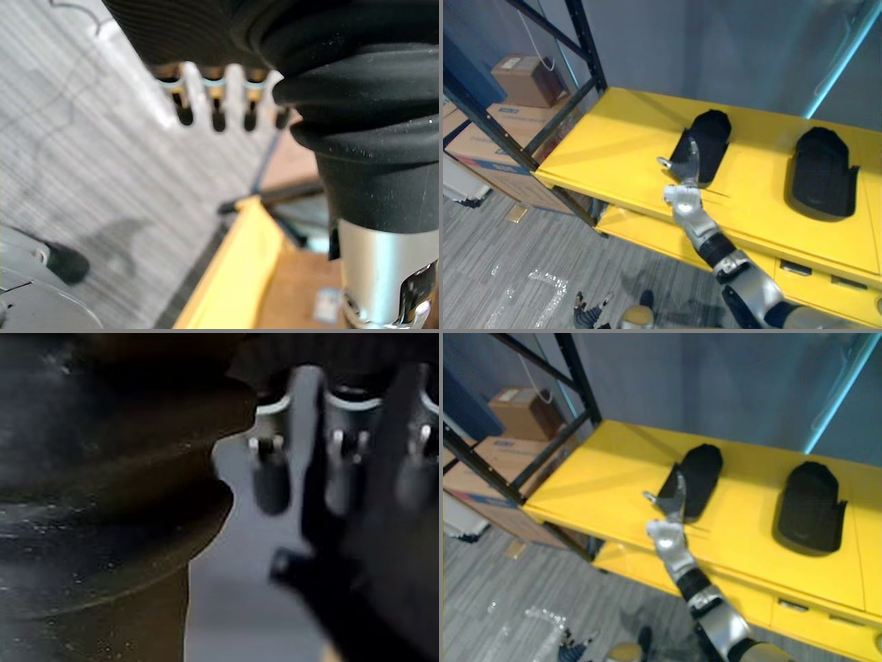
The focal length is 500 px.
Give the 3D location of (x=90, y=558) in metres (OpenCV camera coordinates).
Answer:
(-0.015, 0.008, 0.062)

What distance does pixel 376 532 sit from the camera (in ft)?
0.569

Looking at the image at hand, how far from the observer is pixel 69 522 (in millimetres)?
62

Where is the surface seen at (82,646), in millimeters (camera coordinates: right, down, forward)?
(-19, 21, 72)

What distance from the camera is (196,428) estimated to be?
6.1 centimetres

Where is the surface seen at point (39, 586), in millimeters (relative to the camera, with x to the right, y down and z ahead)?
(-21, 11, 61)

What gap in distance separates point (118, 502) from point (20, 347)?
19 mm

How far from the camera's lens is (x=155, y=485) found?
6.3 centimetres

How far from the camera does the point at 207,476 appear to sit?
0.241ft

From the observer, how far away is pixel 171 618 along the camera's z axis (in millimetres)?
79

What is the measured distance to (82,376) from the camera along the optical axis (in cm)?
5.1

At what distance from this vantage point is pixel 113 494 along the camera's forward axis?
2.37 inches

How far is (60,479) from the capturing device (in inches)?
2.13
